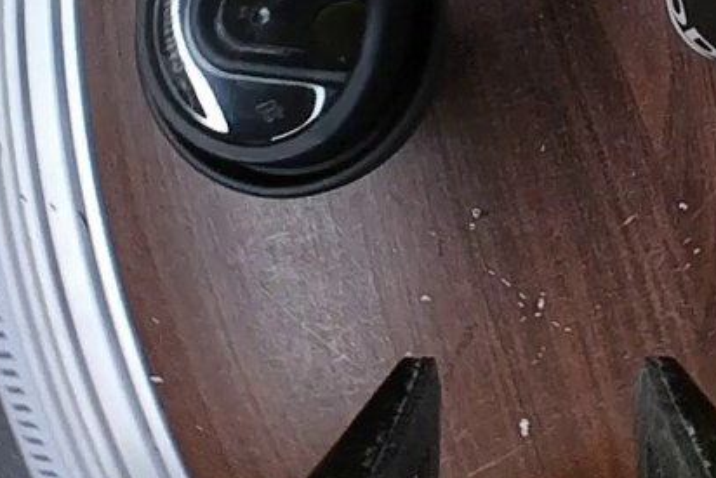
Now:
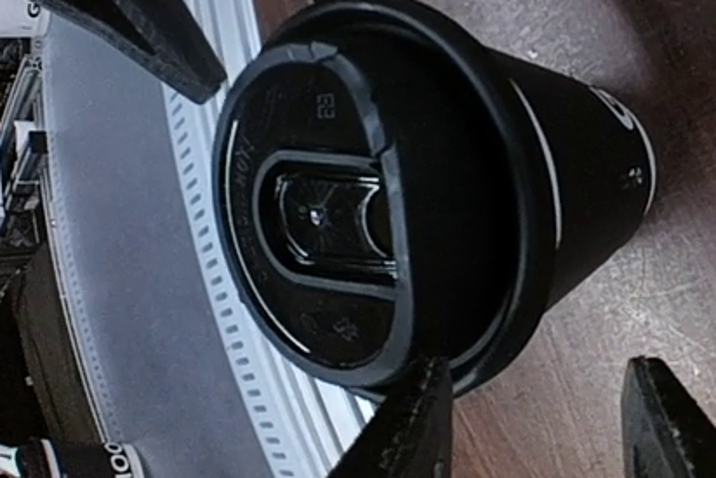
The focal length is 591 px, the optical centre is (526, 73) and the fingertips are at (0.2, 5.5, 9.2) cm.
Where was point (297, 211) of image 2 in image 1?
[238, 10]
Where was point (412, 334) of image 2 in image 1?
[354, 105]
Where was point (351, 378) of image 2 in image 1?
[261, 155]
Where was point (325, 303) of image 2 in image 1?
[250, 87]
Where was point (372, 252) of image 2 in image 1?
[313, 49]
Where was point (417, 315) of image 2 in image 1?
[364, 88]
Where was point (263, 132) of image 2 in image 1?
out of view
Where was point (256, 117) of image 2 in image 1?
out of view
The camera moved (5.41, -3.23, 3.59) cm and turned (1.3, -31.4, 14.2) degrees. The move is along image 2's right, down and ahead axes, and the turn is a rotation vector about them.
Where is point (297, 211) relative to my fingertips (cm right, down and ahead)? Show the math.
Match in image 1: (238, 10)
Lens distortion: large, but it mostly cancels out here
Without the rotation = (238, 10) rotated by (-1.3, 31.4, -14.2) degrees = (575, 56)
Parallax in x = 575 - 297 = 278 px
Pixels from centre = 575 - 526 = 49 px
Depth = (focal length × move right - pixels from centre × move ahead) / parallax = (591 × 5.41 - 49 × 3.59) / 278 = (3197.31 - 175.91) / 278 = 3021.4 / 278 = 10.9 cm
Right of the camera ≈ -4.5 cm
Down from the camera ≈ 2.7 cm
From the fingertips = (right, down, depth) - fingertips = (-4.5, 2.7, 10.9) - (0.2, 5.5, 9.2) = (-4.7, -2.8, 1.7) cm
Between the fingers? no
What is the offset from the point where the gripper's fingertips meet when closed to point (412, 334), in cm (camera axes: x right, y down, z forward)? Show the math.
Match in image 1: (354, 105)
Lens distortion: large, but it mostly cancels out here
Without the rotation = (354, 105) rotated by (-1.3, 31.4, -14.2) degrees = (698, 119)
Parallax in x = 698 - 412 = 286 px
Pixels from centre = 698 - 526 = 172 px
Depth = (focal length × move right - pixels from centre × move ahead) / parallax = (591 × 5.41 - 172 × 3.59) / 286 = (3197.31 - 617.48) / 286 = 2579.83 / 286 = 9.0 cm
Right of the camera ≈ -1.9 cm
Down from the camera ≈ 4.3 cm
From the fingertips = (right, down, depth) - fingertips = (-1.9, 4.3, 9.0) - (0.2, 5.5, 9.2) = (-2.1, -1.2, -0.2) cm
Between the fingers? maybe
